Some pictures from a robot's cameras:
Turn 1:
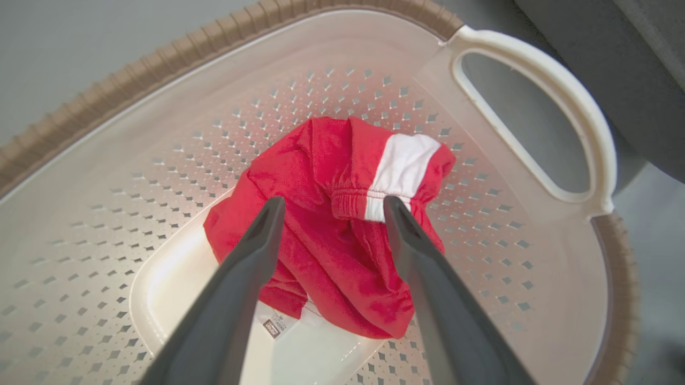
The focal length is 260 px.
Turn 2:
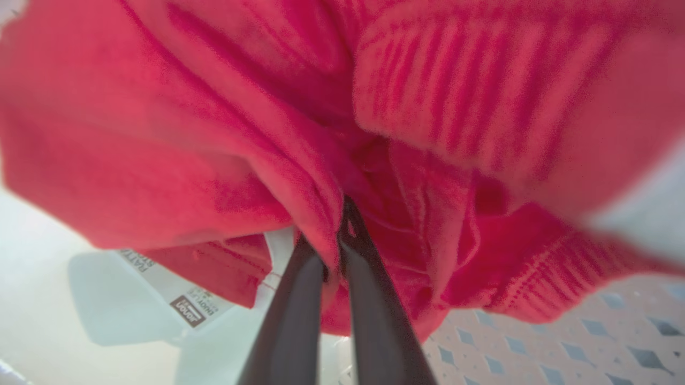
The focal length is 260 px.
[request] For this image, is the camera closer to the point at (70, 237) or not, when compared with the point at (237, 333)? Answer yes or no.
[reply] yes
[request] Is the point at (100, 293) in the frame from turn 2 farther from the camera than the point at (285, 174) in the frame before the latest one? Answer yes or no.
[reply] no
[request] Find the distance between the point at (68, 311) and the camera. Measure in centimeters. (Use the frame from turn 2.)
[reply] 11.7
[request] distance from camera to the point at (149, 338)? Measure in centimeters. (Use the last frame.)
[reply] 12.9
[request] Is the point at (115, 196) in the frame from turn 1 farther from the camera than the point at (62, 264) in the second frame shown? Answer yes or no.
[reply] yes
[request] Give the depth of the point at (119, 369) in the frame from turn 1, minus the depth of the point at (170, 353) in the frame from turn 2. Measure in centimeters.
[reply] 3.4
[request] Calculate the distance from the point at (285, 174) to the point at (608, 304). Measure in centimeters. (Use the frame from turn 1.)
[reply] 19.6
